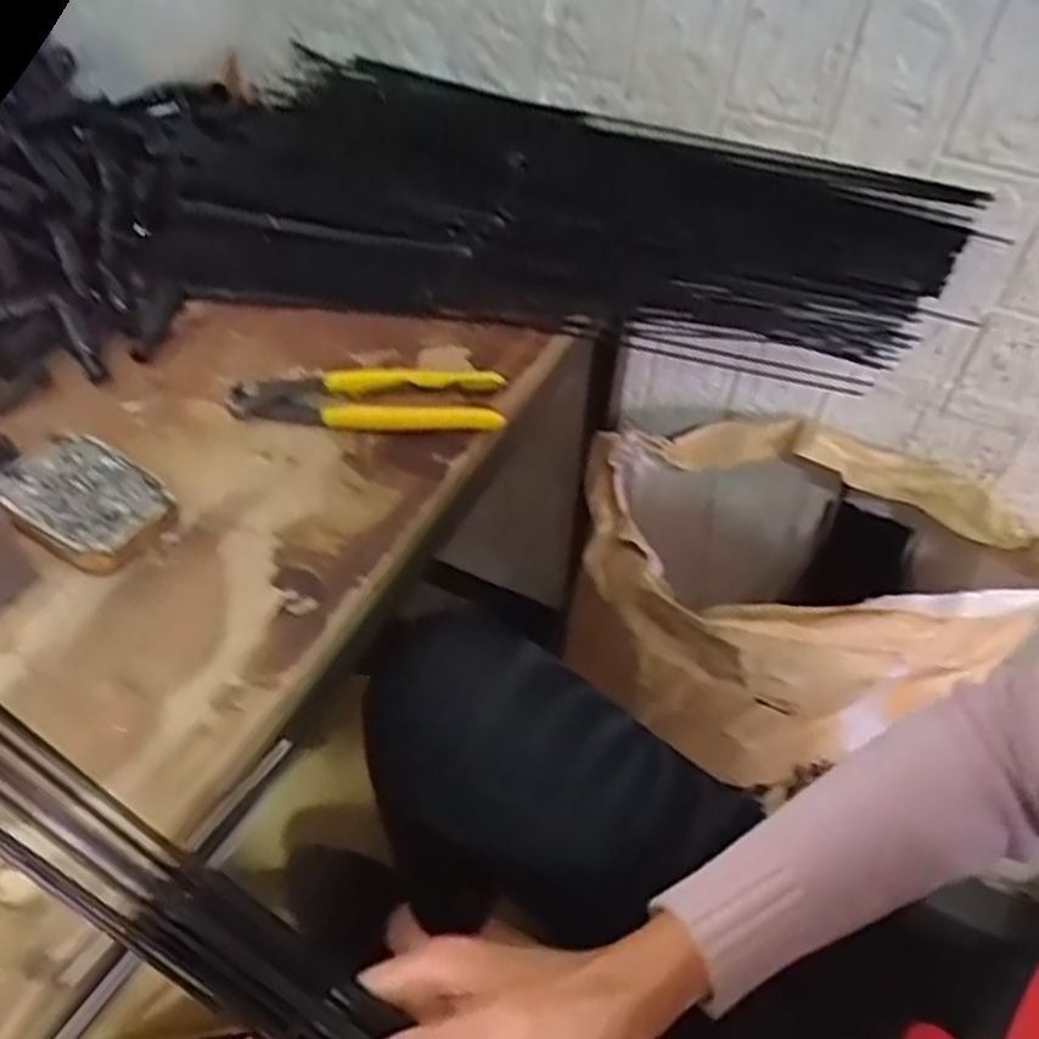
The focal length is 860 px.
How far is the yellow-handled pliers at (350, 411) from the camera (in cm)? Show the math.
Edges: (228, 390), (504, 388)
Actual size parallel to the image plane ≈ 17.1 cm
Apparent size = √((504 - 228)² + (390 - 388)²) = 276 px
Depth = focal length × actual size / apparent size = 860 × 17.1 / 276 = 53.3 cm
